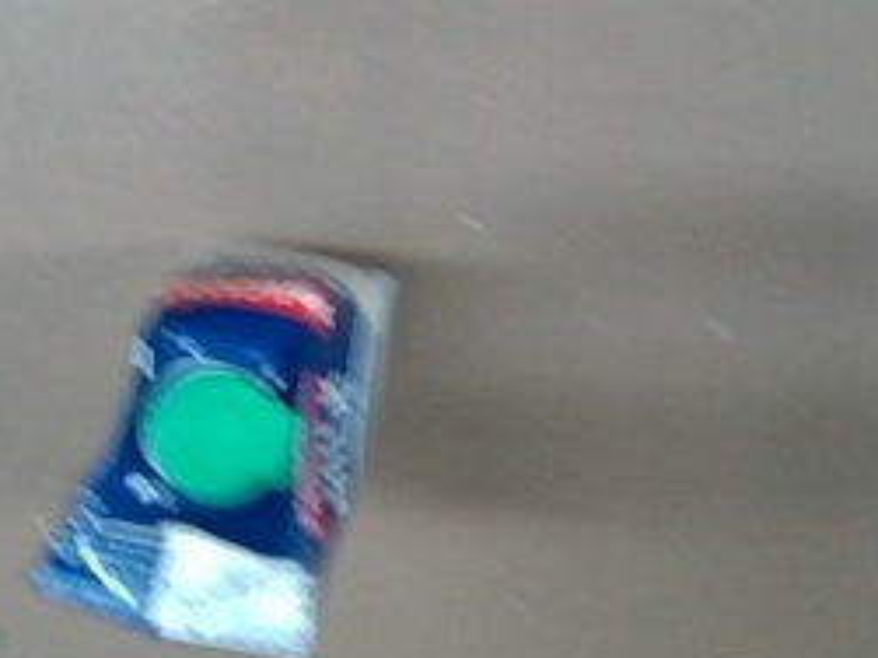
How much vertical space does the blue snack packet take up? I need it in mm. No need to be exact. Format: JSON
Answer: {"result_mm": 200}
